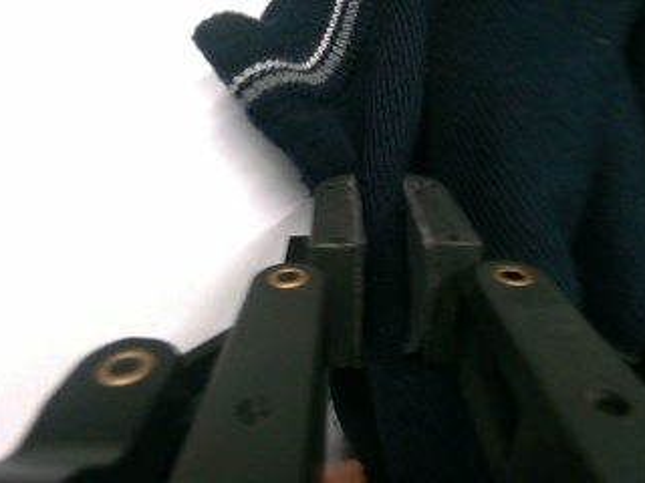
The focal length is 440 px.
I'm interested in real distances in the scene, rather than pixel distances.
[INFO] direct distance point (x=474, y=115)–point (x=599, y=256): 6 cm
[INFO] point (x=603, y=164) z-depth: 13 cm
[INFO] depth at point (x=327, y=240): 9 cm
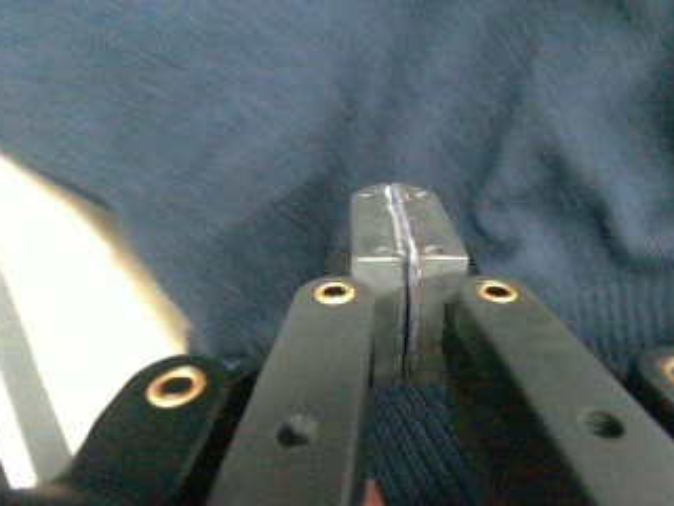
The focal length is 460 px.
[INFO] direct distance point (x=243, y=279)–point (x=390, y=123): 8 cm
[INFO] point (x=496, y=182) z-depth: 16 cm
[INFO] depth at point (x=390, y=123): 17 cm
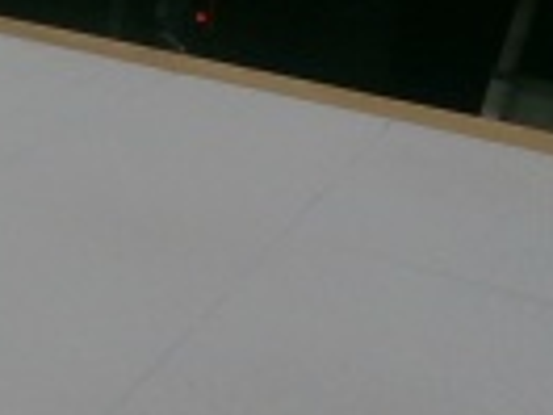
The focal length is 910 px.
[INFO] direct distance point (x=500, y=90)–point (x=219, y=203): 147 cm
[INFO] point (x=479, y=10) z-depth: 172 cm
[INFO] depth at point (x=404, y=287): 32 cm
